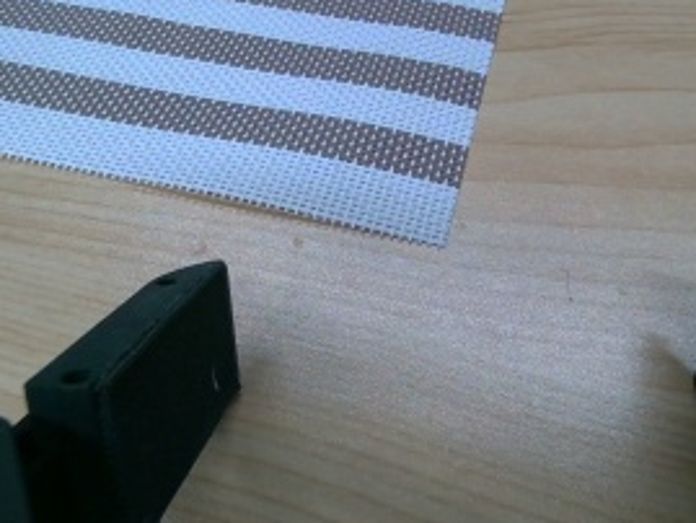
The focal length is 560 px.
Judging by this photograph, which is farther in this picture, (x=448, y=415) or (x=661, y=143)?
(x=661, y=143)

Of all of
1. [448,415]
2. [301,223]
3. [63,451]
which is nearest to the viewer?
[63,451]

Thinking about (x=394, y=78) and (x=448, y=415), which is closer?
(x=448, y=415)

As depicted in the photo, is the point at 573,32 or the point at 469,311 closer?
the point at 469,311

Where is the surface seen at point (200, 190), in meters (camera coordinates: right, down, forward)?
(-0.031, -0.015, 0.124)

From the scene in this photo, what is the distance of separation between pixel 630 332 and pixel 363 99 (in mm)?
77

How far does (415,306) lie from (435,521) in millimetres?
37

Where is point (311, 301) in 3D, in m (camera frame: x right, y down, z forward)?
(-0.006, 0.008, 0.109)

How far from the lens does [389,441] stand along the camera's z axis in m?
0.095

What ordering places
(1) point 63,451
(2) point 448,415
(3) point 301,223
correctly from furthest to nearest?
1. (3) point 301,223
2. (2) point 448,415
3. (1) point 63,451

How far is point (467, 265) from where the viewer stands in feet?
0.357

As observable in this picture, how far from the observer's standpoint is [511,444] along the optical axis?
0.093 meters

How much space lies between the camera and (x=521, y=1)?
0.143m

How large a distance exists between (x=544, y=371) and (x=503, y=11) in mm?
97

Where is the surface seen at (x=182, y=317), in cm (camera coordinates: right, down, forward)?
(-2.0, 0.7, 7.3)

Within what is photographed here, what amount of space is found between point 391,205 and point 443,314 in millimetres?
26

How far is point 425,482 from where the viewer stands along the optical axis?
0.091 meters

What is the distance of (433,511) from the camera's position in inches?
3.51

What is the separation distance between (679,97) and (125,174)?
12.7cm

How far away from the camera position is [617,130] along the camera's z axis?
0.395ft

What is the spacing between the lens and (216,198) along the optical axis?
122 millimetres

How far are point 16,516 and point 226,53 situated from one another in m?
0.118

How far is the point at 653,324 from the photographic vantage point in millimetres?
99
